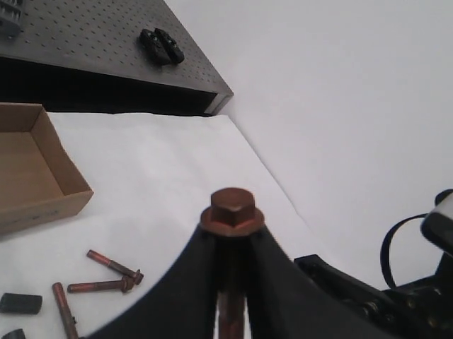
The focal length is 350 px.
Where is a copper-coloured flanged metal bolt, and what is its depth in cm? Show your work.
Location: (231, 215)
Opposite edges: (203, 212), (260, 212)
Apparent size = 260 - 203 = 57 px
Physical size ≈ 1.8 cm
Distance = focal length · physical size / apparent size = 350 · 1.8 / 57 = 11.1 cm
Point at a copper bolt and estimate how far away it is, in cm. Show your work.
Location: (137, 277)
Opposite edges: (90, 250), (141, 279)
Apparent size = √((141 - 90)² + (279 - 250)²) = 59 px
Physical size ≈ 6.9 cm
Distance = focal length · physical size / apparent size = 350 · 6.9 / 59 = 40.9 cm
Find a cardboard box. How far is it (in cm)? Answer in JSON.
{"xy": [44, 188], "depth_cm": 42.8}
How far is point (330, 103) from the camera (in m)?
0.757
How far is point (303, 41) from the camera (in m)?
0.785
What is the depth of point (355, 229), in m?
0.744
